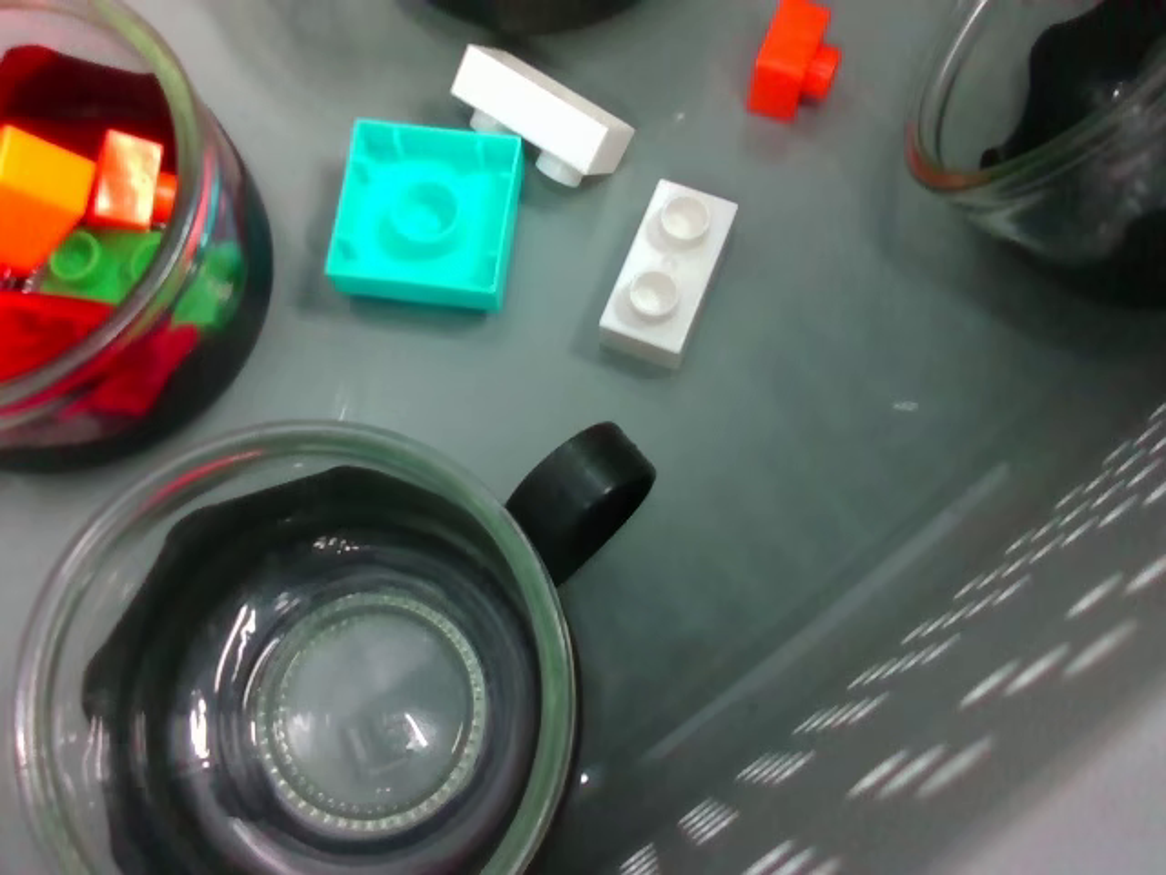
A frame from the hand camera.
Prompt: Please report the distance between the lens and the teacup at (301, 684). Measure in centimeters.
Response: 18.8 cm

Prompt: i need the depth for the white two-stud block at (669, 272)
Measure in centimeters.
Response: 19.9 cm

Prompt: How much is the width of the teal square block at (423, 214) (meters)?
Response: 0.033 m

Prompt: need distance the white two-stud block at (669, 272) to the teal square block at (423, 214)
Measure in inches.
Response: 1.9 in

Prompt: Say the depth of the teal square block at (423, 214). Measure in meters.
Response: 0.207 m

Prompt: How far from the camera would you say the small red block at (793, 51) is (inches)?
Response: 8.1 in

